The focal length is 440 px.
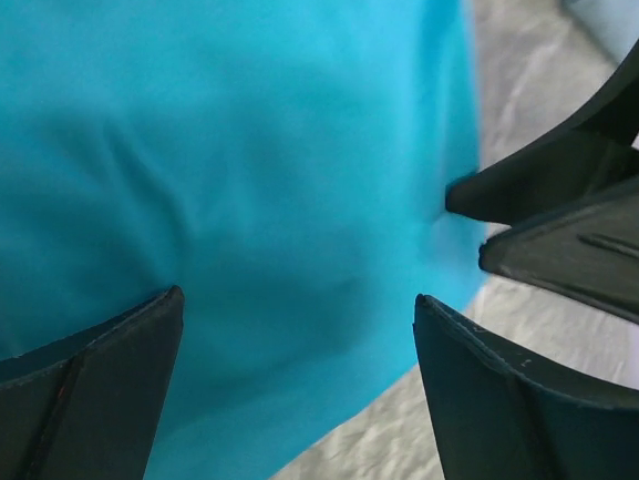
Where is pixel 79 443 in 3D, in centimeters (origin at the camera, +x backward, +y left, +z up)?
(-8.4, 4.8, -4.1)

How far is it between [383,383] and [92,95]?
7.07 inches

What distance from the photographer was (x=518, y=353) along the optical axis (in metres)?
0.093

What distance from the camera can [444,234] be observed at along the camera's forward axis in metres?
0.235

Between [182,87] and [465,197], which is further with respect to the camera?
[465,197]

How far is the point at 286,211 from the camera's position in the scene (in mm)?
173

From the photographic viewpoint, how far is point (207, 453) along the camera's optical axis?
16.3 cm

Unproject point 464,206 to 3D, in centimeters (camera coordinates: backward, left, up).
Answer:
(-22.3, -7.4, 1.7)

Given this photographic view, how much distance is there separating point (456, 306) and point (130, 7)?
8.51 inches

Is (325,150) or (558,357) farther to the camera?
(558,357)

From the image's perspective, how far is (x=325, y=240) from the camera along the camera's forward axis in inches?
7.31

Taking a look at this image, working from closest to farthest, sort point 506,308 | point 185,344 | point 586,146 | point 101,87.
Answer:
point 101,87 < point 185,344 < point 586,146 < point 506,308

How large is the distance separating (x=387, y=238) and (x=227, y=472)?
12.2 cm

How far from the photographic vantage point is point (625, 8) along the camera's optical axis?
39.7 centimetres

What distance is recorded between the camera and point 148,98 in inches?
5.46

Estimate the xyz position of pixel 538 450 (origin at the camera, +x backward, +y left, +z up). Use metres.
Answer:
(-0.066, -0.034, -0.032)

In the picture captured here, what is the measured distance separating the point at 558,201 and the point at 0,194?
230mm

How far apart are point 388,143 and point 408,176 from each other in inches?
0.82

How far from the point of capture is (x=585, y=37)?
409 mm

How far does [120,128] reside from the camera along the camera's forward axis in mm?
133

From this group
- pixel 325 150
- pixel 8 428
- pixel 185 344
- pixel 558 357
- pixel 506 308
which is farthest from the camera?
pixel 558 357

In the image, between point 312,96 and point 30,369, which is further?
point 312,96
